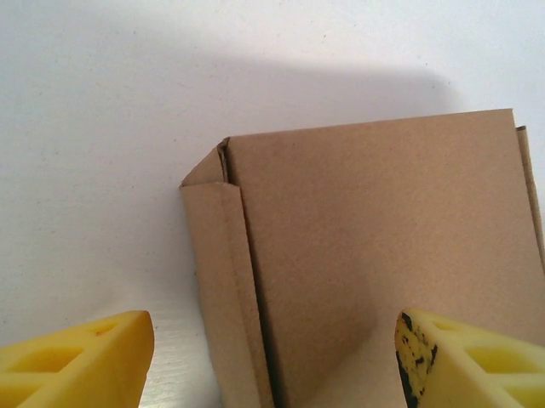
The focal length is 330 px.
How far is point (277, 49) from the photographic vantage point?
0.434 ft

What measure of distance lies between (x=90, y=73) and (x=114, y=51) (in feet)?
0.034

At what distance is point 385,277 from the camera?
109 mm

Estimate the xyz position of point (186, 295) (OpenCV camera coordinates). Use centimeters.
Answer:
(-2.9, 3.1, 11.4)

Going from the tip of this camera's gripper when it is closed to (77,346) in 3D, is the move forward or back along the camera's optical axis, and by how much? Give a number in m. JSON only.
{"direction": "back", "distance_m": 0.020}

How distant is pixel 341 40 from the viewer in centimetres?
14.9

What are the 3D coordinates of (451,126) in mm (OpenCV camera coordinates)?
(76, -33, 139)

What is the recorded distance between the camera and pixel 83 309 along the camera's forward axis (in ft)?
0.325

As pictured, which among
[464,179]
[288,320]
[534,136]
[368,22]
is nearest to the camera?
[288,320]

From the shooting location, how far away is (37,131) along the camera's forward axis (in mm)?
94

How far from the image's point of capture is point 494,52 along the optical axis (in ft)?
0.695

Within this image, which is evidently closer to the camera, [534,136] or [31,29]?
[31,29]

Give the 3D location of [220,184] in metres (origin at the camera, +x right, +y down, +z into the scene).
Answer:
(-0.013, -0.005, 0.086)

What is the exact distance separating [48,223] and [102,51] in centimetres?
5.4

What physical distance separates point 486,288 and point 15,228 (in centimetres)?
16.8

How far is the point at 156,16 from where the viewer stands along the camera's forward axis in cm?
11.0

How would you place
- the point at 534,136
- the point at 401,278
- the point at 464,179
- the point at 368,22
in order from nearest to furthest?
the point at 401,278, the point at 464,179, the point at 368,22, the point at 534,136

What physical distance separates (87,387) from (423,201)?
115 mm

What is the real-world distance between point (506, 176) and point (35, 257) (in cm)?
18.6

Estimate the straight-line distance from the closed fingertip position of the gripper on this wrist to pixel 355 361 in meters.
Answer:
0.029

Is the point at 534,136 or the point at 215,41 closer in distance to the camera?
the point at 215,41

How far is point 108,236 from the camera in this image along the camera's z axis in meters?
0.103

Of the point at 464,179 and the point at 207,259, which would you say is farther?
the point at 464,179

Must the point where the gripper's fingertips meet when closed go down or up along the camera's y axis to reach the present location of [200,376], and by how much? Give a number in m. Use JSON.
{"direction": "down", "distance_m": 0.026}

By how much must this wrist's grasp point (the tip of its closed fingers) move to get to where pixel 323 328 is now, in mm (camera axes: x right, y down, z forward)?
(14, 2, 3)

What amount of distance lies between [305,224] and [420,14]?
0.151m

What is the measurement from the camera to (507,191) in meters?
0.151
